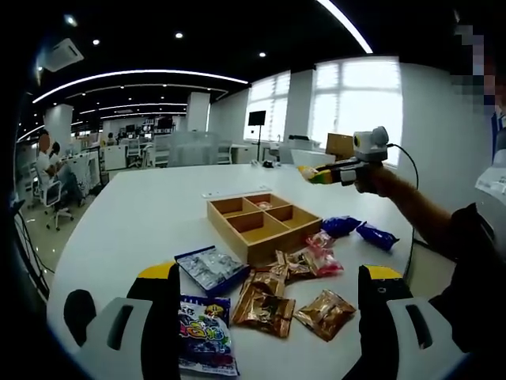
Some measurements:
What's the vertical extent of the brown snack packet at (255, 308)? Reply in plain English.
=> The brown snack packet at (255, 308) stands 1.9 cm high.
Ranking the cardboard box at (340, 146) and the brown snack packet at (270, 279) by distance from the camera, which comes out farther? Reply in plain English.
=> Of the cardboard box at (340, 146) and the brown snack packet at (270, 279), the more remote from the camera is the cardboard box.
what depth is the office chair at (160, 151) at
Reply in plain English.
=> The office chair at (160, 151) is at a depth of 255.2 cm.
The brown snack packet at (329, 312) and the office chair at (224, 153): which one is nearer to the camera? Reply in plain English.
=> In this photo, of the brown snack packet at (329, 312) and the office chair at (224, 153), the one closer to the camera is the brown snack packet.
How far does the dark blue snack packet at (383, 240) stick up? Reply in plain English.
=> As it sits, the dark blue snack packet at (383, 240) is 3.7 cm tall.
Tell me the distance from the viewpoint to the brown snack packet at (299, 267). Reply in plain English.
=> Looking through the camera, the brown snack packet at (299, 267) is about 25.5 cm away.
